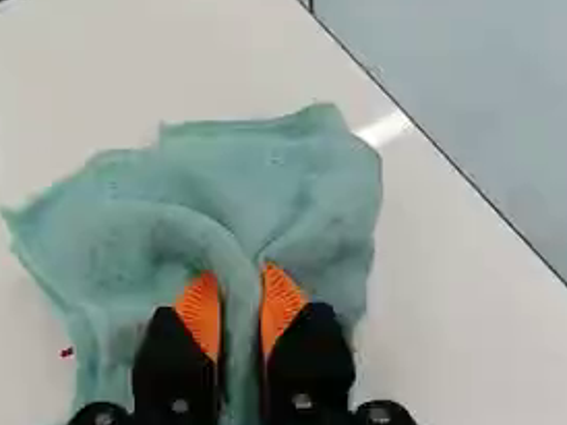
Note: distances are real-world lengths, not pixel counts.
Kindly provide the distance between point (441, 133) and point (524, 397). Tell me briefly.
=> Roughly 113.2 cm in a straight line.
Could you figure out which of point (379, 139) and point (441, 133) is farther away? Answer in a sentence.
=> Point (441, 133) is farther.
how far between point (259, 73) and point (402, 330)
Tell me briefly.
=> Approximately 18.5 cm.
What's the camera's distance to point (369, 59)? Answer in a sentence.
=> It's roughly 140.3 cm from the lens.
